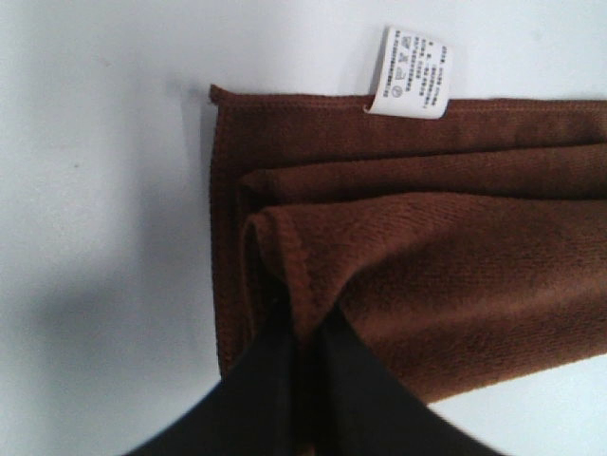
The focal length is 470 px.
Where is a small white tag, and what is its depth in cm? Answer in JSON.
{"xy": [418, 62], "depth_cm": 17.0}
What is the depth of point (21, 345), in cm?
14.0
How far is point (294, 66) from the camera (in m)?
0.16
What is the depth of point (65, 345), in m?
0.14
